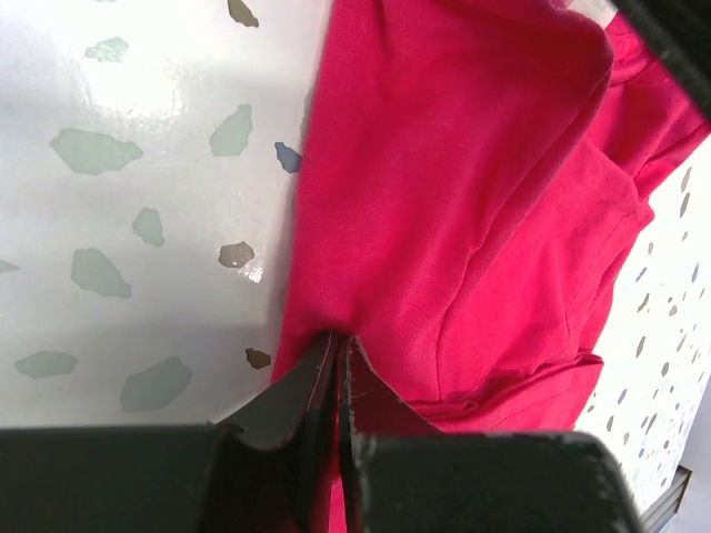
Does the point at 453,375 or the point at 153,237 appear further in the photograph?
the point at 453,375

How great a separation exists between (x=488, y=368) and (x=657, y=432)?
404 mm

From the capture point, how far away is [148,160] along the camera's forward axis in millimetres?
104

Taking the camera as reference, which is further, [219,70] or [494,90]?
[494,90]

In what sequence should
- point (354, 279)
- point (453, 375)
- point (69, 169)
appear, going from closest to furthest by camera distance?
1. point (69, 169)
2. point (354, 279)
3. point (453, 375)

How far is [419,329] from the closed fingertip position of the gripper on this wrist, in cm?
3.1

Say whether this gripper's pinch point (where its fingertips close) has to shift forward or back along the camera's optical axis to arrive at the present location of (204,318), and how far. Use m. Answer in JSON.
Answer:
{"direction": "back", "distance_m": 0.025}

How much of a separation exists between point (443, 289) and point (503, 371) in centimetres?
7.6

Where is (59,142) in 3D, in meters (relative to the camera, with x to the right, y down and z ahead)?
(-0.065, -0.028, 0.092)

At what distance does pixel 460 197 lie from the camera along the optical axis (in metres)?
0.152

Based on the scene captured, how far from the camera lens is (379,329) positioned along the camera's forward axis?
5.96 inches

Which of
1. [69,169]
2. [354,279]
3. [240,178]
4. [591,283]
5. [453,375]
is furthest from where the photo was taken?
[591,283]

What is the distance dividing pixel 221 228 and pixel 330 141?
40 mm

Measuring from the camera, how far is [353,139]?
5.22 inches

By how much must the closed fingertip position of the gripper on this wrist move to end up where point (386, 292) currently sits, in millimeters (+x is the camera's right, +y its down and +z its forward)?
(16, -17, 1)

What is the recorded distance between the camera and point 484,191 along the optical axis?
0.519 feet

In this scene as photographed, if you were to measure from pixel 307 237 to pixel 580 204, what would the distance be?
144 millimetres

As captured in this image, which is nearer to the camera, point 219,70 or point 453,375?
point 219,70

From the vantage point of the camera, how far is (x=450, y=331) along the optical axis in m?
0.175

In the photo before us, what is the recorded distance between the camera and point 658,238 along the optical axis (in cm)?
31.7

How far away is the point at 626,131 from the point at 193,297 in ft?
0.684

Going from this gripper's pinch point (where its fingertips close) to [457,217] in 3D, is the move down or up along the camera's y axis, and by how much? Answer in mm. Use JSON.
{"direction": "up", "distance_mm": 43}

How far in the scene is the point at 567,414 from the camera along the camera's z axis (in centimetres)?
25.6

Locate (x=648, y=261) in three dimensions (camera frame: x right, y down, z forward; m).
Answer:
(0.212, -0.006, 0.318)

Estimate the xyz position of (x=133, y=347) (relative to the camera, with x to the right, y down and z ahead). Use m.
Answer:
(-0.060, 0.020, 0.113)

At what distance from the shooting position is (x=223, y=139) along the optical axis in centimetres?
11.3
